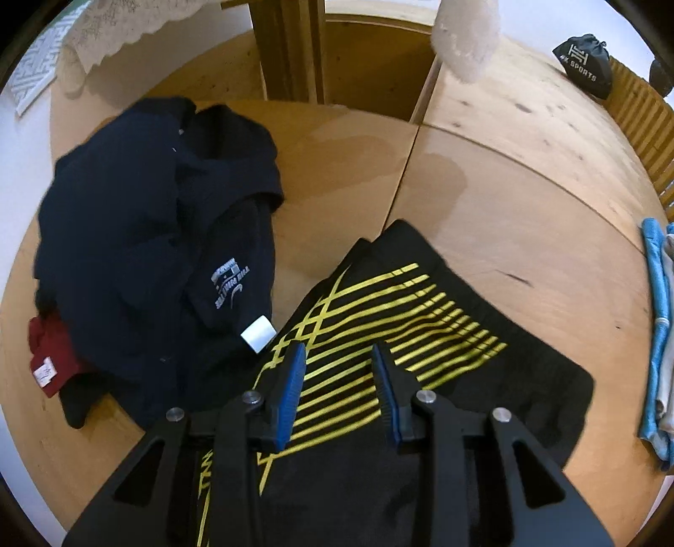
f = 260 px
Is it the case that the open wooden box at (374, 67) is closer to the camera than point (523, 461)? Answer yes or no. no
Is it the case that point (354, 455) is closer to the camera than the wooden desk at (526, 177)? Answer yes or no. yes
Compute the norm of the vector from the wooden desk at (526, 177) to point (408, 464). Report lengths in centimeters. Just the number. 26.3
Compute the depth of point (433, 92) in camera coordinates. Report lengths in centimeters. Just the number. 24.8
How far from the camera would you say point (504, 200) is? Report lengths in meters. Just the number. 0.181
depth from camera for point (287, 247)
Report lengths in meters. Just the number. 0.171
